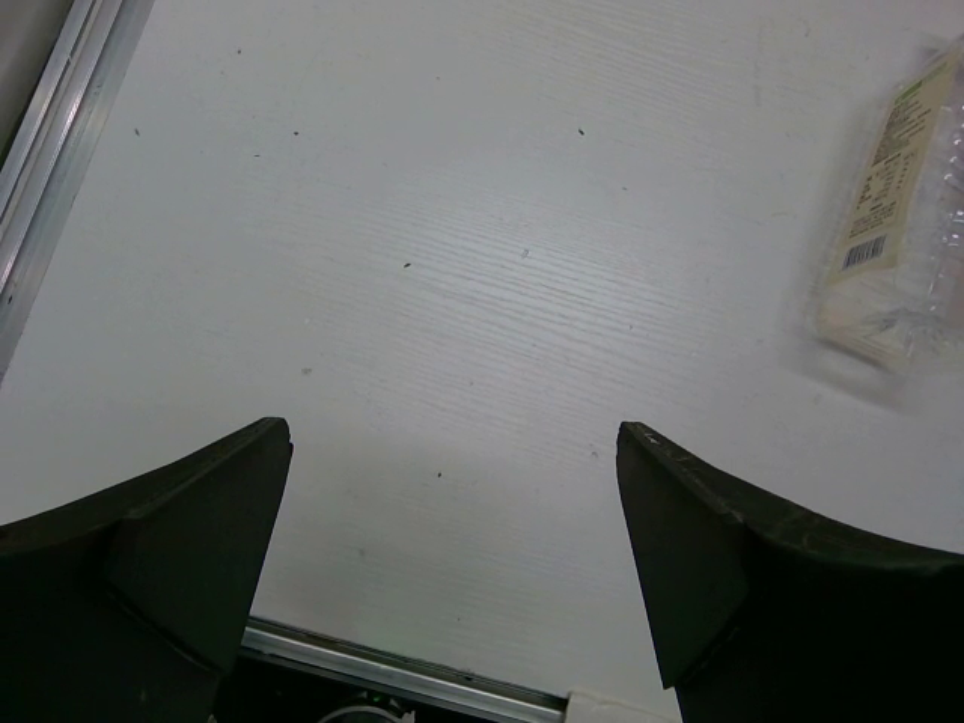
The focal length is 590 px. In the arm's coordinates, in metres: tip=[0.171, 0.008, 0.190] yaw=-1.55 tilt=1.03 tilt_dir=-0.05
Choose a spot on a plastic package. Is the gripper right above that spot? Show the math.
Plastic package: pixel (892, 286)
Where the gripper would land: (424, 441)
Offset right in the picture ~ 0.239 m
Offset up in the picture ~ 0.080 m
Picture right, in the arm's axes = (cos(yaw), sin(yaw)) = (cos(-1.55), sin(-1.55)) = (0.021, -1.000)
Picture up, in the arm's axes = (-sin(yaw), cos(yaw)) = (1.000, 0.021)
Move = offset right * picture right + offset up * picture up = 0.239 * (0.021, -1.000) + 0.080 * (1.000, 0.021) = (0.085, -0.237) m
Goal = tip + move = (0.171, 0.008) + (0.085, -0.237) = (0.256, -0.229) m
Distance to move = sqrt(0.085**2 + (-0.237)**2) = 0.252 m
Lined up (within 0.02 m)? 0.252 >= 0.02, so no
